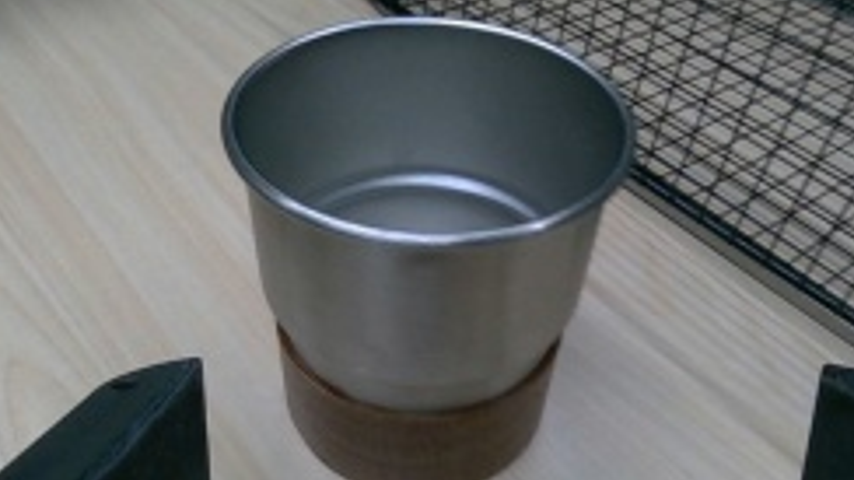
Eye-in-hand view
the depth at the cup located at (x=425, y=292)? 12.8 cm from the camera.
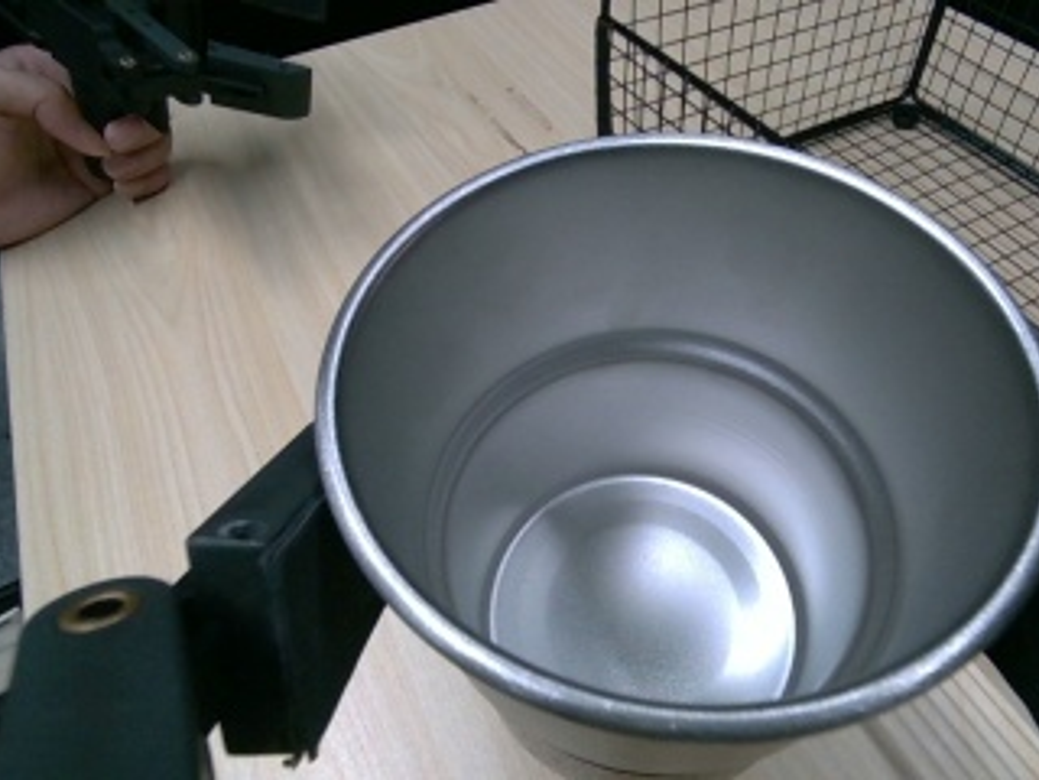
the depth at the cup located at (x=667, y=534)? 12.8 cm from the camera.
